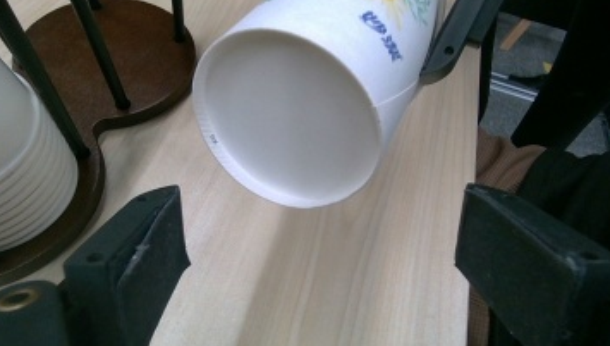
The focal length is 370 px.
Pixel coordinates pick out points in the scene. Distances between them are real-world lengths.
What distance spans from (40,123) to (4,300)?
0.378 ft

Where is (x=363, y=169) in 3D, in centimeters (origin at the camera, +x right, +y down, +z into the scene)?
(1.5, -0.1, 9.7)

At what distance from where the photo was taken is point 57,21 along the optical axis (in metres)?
0.235

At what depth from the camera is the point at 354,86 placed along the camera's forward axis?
3.30 inches

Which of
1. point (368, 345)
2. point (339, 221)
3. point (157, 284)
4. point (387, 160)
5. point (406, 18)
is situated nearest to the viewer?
point (157, 284)

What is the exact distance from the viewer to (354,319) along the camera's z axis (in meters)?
0.183

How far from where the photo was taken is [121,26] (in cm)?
24.2

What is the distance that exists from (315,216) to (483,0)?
0.126 m

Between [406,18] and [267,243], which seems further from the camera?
[267,243]

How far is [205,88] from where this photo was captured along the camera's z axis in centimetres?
10.0

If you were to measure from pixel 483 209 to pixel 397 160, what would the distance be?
16.5 centimetres

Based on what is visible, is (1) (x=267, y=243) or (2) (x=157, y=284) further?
(1) (x=267, y=243)

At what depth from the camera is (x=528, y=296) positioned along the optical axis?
0.067 m

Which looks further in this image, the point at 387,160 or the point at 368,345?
the point at 387,160

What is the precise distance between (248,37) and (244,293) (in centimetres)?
13.2

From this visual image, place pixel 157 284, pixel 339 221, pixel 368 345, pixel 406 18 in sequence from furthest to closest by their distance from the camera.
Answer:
pixel 339 221
pixel 368 345
pixel 406 18
pixel 157 284

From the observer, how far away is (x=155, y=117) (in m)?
0.223

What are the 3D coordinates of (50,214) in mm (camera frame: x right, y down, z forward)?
(-118, 19, 166)

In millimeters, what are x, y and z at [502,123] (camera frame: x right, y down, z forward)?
(620, -156, 1208)

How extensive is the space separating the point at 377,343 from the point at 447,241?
0.072 meters

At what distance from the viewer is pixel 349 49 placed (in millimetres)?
83

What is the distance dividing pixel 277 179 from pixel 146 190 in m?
0.117

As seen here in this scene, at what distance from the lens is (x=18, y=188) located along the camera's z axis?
0.142 meters
